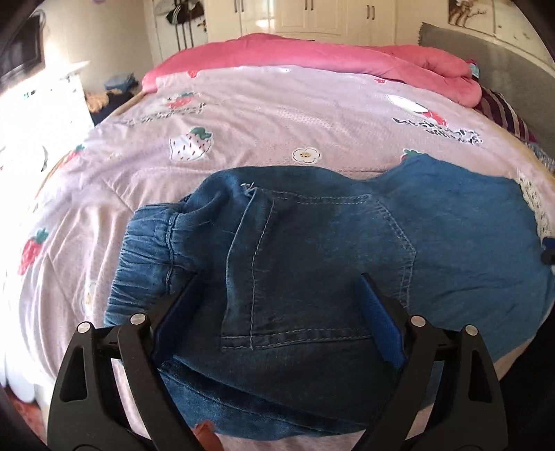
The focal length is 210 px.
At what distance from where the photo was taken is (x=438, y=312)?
9.7 centimetres

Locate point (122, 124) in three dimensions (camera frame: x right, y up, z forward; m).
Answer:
(-0.348, 0.219, 0.351)

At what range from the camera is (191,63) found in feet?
1.875

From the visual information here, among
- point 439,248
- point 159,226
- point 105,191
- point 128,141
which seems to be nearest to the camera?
point 159,226

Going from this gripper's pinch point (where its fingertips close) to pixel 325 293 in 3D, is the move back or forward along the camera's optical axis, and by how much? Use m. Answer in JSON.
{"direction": "back", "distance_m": 0.031}

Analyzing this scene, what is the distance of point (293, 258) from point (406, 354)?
72 mm

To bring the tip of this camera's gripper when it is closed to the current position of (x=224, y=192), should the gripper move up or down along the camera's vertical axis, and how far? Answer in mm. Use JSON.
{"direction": "up", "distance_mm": 52}

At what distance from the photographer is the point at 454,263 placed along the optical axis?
115mm

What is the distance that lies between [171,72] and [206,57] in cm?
13.9

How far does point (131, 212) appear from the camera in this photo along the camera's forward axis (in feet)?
0.567

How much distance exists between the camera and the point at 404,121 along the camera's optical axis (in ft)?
1.037

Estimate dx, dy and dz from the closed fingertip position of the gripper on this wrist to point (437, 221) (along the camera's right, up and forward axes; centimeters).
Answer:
(13.2, 3.5, 0.9)

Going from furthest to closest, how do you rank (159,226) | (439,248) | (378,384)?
(439,248), (159,226), (378,384)

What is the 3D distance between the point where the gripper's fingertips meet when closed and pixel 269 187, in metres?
0.057

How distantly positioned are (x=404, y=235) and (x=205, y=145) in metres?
0.241

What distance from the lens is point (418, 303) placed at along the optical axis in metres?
0.101

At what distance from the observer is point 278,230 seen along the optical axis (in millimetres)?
116

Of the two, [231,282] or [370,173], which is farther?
[370,173]

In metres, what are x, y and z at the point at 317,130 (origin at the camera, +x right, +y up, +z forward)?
(0.055, 0.126, 0.272)

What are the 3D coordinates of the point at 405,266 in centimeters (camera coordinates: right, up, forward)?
(7.9, -2.8, 11.3)

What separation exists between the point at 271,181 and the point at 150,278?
0.094m

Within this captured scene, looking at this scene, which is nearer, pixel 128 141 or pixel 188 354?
pixel 188 354

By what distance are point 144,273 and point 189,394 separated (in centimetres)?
6.4

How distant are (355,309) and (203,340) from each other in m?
0.074

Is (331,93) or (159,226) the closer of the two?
(159,226)

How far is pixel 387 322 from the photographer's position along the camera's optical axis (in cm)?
6.9

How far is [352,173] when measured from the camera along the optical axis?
20.7 cm
